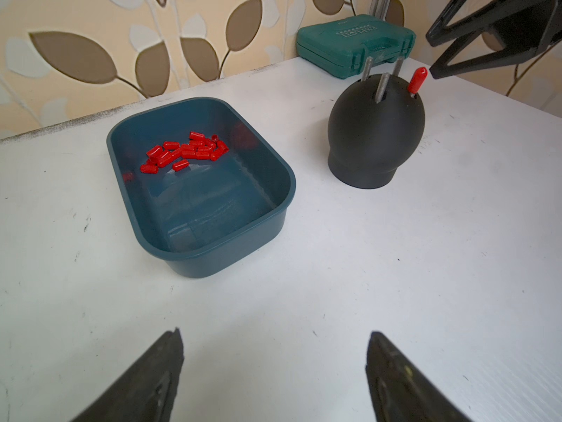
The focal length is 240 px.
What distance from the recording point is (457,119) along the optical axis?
45.0 centimetres

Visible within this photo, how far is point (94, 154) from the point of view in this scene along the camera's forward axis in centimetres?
36.9

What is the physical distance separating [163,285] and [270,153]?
18.0cm

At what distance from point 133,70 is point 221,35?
0.20m

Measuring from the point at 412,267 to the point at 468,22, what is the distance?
22.8cm

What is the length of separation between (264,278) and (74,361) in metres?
0.18

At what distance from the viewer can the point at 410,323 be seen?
22.9 centimetres

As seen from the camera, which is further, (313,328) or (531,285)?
(531,285)

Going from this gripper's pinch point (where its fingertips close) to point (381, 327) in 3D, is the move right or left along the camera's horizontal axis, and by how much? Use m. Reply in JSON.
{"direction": "right", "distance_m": 0.098}

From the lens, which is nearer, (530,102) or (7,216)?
(7,216)

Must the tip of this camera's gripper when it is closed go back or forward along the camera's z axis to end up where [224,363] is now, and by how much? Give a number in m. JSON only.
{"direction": "forward", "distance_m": 0.108}

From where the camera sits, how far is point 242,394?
0.628 ft

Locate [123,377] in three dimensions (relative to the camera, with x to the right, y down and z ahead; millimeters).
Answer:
(-47, 46, 68)

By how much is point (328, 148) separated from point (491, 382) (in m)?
0.31

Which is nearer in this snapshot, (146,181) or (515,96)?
(146,181)

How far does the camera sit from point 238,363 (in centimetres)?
20.4

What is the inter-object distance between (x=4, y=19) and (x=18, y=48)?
35 mm

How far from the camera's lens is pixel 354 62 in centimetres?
52.8

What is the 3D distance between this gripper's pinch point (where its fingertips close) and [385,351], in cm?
4.1

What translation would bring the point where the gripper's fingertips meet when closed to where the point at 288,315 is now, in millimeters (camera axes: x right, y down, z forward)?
(10, 45, 134)

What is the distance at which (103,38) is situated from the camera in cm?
40.3

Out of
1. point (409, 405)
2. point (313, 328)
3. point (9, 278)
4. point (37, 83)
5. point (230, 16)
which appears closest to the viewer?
point (409, 405)

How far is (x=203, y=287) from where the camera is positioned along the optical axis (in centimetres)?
24.3

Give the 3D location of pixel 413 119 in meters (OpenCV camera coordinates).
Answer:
(0.156, -0.101, 0.282)

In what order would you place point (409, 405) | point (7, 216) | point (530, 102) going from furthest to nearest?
point (530, 102)
point (7, 216)
point (409, 405)

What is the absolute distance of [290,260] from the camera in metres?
0.27

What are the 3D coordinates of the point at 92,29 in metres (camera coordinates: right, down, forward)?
(-0.321, -0.290, 0.389)
